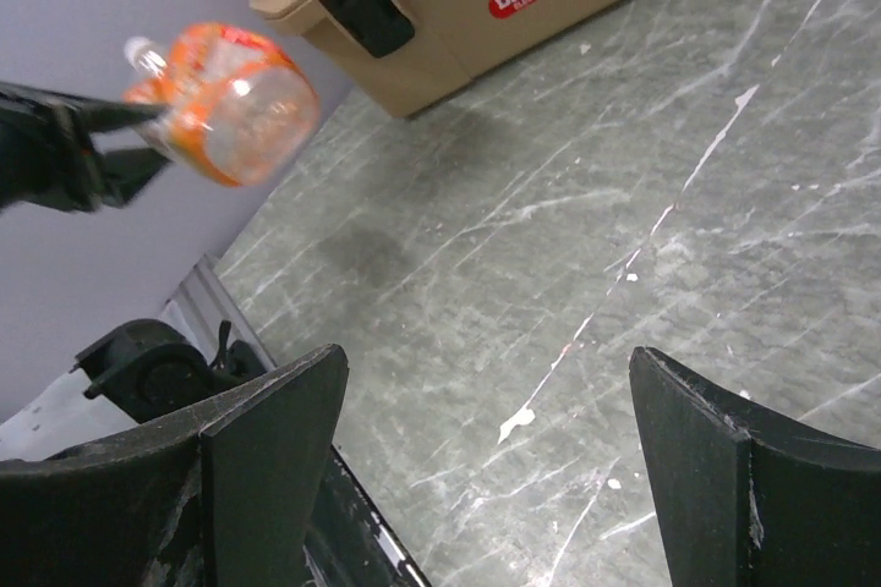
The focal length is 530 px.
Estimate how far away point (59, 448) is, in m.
0.377
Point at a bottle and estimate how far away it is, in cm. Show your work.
Position in the image: (234, 127)
Endpoints: (182, 161), (248, 32)
Size in pixels = √((248 - 182)² + (161 - 32)²) = 145 px
Physical size ≈ 11.2 cm
Distance = focal length × physical size / size in pixels = 530 × 11.2 / 145 = 40.9 cm
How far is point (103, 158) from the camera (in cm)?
39.5
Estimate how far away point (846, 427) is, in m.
0.281
